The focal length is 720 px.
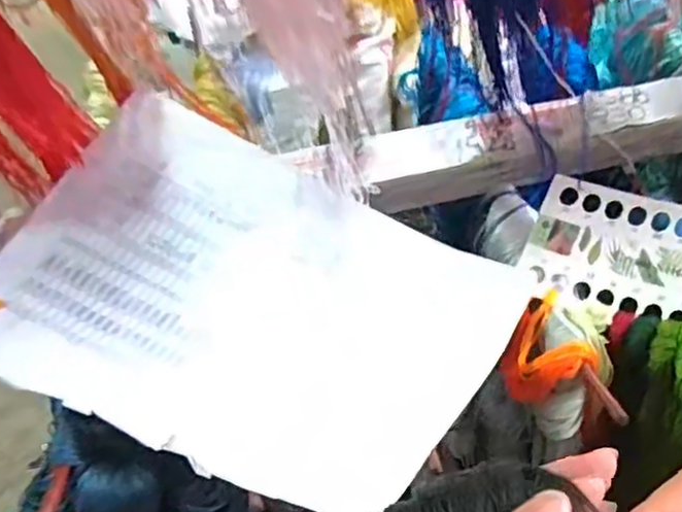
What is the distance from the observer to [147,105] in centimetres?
54.4

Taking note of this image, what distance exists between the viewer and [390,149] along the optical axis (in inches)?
20.98

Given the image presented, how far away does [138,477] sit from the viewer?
0.451 meters

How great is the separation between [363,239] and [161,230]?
0.125 m

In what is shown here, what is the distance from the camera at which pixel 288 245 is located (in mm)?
494

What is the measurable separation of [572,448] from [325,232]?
0.229 metres

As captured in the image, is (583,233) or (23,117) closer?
(583,233)

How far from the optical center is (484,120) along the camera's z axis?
536 mm

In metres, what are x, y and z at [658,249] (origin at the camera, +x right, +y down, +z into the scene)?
(0.204, -0.006, 0.438)

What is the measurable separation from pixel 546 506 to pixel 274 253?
30.0 centimetres

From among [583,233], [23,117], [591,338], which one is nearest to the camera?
[591,338]

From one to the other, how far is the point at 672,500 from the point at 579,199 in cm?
27.9

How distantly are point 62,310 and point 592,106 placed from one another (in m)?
0.379

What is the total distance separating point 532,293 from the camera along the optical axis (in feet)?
1.464

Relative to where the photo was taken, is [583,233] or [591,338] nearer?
[591,338]

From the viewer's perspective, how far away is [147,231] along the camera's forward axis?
19.65 inches

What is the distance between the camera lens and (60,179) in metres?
0.522

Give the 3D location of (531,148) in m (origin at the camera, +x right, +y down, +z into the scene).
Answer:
(0.137, -0.074, 0.512)

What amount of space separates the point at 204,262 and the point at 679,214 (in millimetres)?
305

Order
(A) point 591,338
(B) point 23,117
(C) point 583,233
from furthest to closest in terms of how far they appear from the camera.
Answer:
(B) point 23,117, (C) point 583,233, (A) point 591,338

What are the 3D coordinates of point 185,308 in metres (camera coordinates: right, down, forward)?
(-0.089, 0.036, 0.474)

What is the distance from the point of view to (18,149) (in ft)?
1.696
